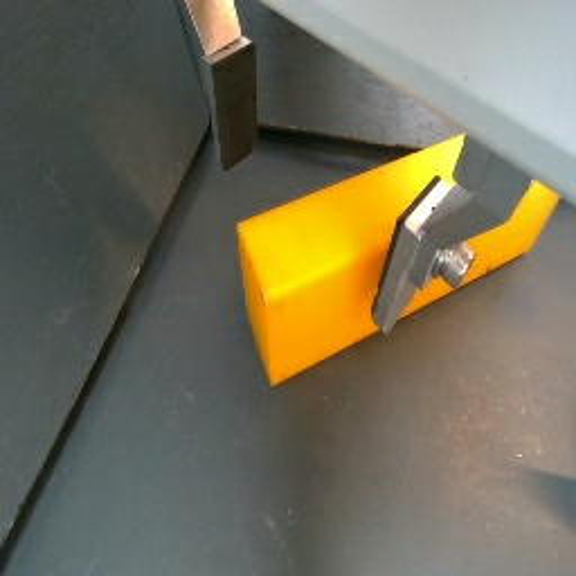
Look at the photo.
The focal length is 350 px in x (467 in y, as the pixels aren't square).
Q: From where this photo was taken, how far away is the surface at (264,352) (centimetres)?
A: Around 14.7 cm.
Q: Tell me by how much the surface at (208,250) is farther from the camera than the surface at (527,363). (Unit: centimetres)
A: Around 3.6 cm.
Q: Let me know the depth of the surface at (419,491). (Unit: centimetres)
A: Around 13.4 cm.
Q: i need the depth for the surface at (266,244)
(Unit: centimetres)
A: Around 12.8 cm.
